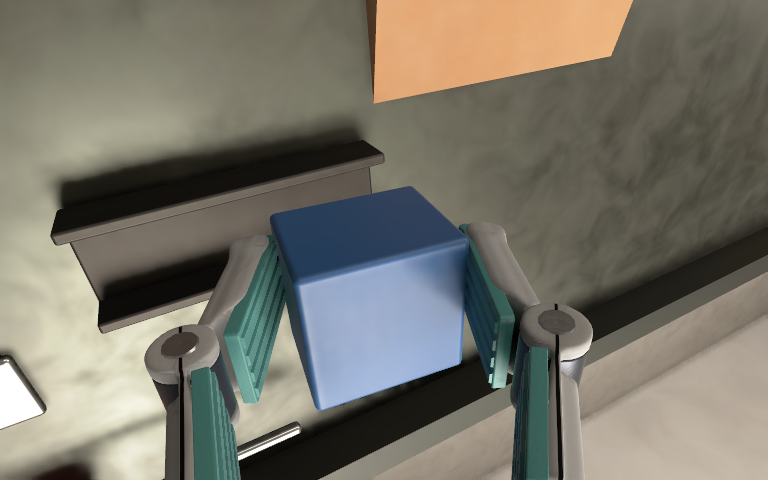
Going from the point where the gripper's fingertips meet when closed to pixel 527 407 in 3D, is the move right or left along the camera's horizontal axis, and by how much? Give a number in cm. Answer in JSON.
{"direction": "right", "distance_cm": 3.0}

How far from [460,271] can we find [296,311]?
0.047m

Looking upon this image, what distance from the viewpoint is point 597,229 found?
0.526m

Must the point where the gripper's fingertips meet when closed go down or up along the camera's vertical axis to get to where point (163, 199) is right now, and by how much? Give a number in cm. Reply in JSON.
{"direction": "up", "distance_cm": 3.7}

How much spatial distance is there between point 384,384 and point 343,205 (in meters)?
0.058

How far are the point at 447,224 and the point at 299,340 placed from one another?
0.183 ft

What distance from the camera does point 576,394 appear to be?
0.095 m

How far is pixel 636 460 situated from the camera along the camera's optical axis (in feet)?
8.546

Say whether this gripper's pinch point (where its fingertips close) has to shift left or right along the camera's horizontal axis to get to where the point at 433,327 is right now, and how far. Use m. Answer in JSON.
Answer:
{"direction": "right", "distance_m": 0.019}

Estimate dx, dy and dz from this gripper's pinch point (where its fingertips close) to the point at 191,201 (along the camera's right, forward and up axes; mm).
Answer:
(-109, 131, 36)

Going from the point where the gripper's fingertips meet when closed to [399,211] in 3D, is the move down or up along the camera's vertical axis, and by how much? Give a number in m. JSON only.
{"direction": "up", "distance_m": 0.022}

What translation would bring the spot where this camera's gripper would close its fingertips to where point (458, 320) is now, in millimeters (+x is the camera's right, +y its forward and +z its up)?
(27, 4, -12)

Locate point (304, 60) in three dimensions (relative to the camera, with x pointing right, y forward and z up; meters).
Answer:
(-0.051, 0.294, 0.116)

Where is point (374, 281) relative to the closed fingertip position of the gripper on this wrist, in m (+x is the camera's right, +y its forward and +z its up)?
(0.001, -0.015, 0.002)

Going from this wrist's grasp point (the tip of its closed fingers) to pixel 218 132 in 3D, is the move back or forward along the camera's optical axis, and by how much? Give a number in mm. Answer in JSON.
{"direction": "forward", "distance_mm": 154}

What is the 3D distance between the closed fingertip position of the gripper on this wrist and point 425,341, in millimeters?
25

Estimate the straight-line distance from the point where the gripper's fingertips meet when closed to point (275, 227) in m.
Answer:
0.033

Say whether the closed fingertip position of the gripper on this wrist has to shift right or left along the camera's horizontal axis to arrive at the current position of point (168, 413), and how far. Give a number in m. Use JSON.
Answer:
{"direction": "left", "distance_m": 0.041}

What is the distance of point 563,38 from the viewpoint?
0.373 metres

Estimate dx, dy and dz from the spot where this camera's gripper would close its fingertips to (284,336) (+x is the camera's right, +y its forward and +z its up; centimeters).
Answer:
(-8.1, 25.2, -6.9)
